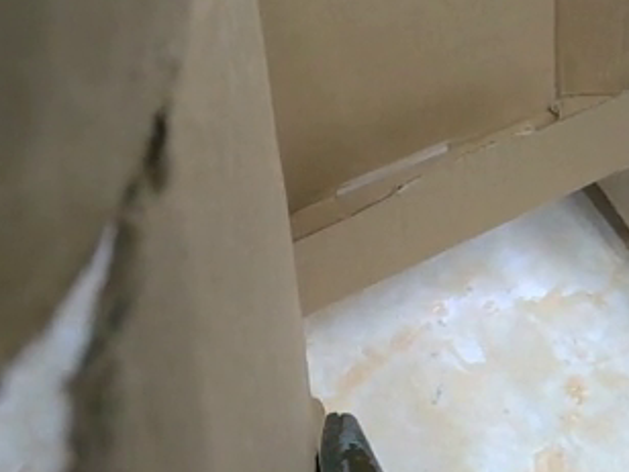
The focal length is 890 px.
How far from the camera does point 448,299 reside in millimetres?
446

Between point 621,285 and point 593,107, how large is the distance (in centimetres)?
11.9

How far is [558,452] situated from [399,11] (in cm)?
21.1

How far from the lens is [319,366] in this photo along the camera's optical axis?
1.330ft

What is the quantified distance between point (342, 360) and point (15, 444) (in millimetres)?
149

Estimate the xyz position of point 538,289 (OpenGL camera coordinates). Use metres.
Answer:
(0.118, -0.029, -0.464)

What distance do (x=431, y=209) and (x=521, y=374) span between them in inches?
4.01

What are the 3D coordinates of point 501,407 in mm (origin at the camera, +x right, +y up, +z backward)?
(89, -82, -413)

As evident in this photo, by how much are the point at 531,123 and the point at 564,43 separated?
0.038 m

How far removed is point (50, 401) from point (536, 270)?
0.257m

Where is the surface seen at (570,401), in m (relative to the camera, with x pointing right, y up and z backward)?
(0.125, -0.081, -0.424)

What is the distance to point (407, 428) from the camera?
0.396m

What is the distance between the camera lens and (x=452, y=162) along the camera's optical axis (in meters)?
0.387

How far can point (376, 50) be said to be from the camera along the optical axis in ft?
1.228

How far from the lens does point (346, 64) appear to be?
0.373m

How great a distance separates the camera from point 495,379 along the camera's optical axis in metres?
0.423

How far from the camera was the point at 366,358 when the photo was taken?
0.414 meters

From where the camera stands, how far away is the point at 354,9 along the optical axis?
360 mm
